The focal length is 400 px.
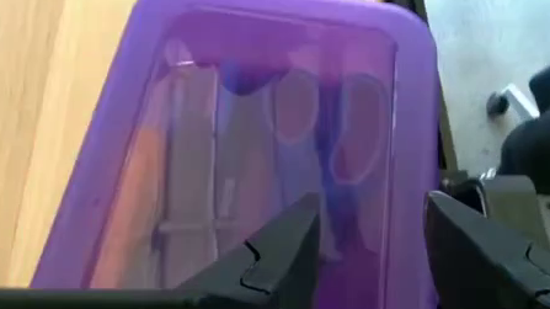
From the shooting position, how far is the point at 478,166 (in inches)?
40.47

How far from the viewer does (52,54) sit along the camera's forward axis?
23.4 centimetres

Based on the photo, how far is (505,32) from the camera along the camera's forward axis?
1.168 m

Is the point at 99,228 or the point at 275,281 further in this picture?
the point at 99,228

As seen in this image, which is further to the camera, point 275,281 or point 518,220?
point 518,220

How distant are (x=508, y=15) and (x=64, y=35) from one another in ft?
4.429

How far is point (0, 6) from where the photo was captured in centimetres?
24.4

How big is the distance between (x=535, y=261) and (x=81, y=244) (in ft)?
0.435

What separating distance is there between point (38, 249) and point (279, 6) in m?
0.156

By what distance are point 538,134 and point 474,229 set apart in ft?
1.996

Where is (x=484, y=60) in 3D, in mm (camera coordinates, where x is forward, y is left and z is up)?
(1132, -635, 284)

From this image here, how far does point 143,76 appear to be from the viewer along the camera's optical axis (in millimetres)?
159

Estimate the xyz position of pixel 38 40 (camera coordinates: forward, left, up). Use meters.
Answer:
(0.237, 0.132, 0.065)

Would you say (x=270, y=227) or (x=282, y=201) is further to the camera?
(x=282, y=201)

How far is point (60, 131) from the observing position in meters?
0.218

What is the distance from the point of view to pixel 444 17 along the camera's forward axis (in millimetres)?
1181

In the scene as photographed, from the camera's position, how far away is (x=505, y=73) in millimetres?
1118

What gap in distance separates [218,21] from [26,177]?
0.405 ft

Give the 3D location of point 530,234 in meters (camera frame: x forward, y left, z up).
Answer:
(0.144, -0.099, -0.031)

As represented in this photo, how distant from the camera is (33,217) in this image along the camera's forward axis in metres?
0.203

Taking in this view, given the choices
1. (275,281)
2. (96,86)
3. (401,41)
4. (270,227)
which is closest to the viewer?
(275,281)

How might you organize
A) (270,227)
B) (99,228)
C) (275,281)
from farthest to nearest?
(99,228) > (270,227) > (275,281)

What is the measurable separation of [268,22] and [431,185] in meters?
0.097
